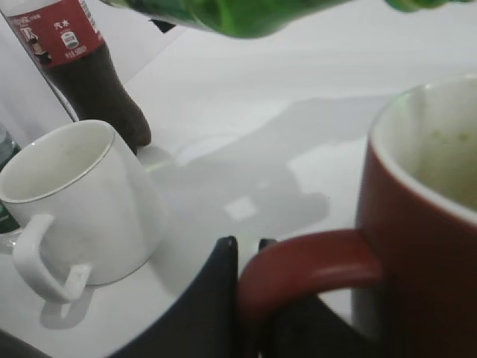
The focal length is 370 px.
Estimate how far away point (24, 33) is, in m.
0.304
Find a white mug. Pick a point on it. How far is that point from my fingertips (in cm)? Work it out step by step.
Where the fingertips would meet: pixel (245, 263), depth ≈ 12.0 cm
White mug: pixel (74, 201), depth ≈ 22.5 cm
Ahead = object depth − fingertip depth = 22.5 − 12.0 = 10.5 cm
Right of the fingertips ≈ -10.2 cm
Down from the fingertips ≈ -1.0 cm
Total distance = √(ahead² + right² + down²) = √(10.5² + (-10.2)² + (-1.0)²) = 14.7 cm
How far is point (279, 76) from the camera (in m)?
0.439
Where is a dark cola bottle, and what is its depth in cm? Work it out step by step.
Position in the image: (82, 67)
Opposite edges: (51, 87), (109, 50)
Size in the image = √((109 − 51)² + (87 − 50)²) = 69 px
True size ≈ 6.4 cm
Distance from the camera = focal length × true size / size in the image = 370 × 6.4 / 69 = 34.3 cm
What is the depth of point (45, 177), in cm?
27.7
